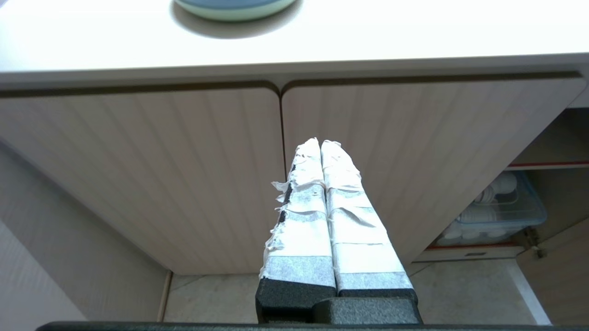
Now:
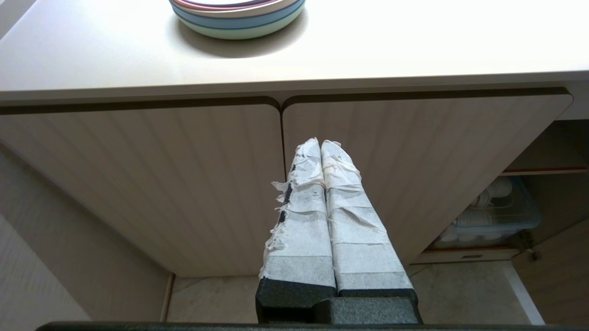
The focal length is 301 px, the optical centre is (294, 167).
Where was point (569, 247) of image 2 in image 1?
[576, 244]
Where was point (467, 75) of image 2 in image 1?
[476, 57]
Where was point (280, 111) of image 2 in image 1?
[280, 96]
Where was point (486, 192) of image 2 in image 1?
[490, 188]
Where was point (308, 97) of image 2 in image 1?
[309, 82]
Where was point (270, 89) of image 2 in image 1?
[270, 72]
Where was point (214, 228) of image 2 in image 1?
[212, 224]
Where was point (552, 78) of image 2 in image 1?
[565, 61]
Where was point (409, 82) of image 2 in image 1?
[415, 64]
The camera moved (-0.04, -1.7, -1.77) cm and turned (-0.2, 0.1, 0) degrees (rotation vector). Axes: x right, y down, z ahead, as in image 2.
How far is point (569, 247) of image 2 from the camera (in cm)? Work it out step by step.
In image 1: (576, 244)
Lens distortion: small
With the camera's turn undone = (576, 244) rotated by (0.2, -0.1, 0) degrees = (575, 243)
Parallax in x = 575 - 569 = 6 px, too small to triangulate
Depth ~ 86.8 cm
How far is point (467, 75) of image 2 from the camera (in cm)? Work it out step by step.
In image 1: (476, 57)
Lens distortion: small
With the camera's turn undone = (476, 57) rotated by (0.2, -0.1, 0) degrees = (476, 56)
Parallax in y = 56 - 75 = -19 px
Pixels from centre = 56 - 167 = -111 px
Depth = (focal length * move down - pixels from centre * move ahead) / parallax = (301 * (-1.7) - (-111) * (-1.77)) / (-19) = (-511.7 - 196.47) / (-19) = -708.17 / (-19) = 37.3 cm
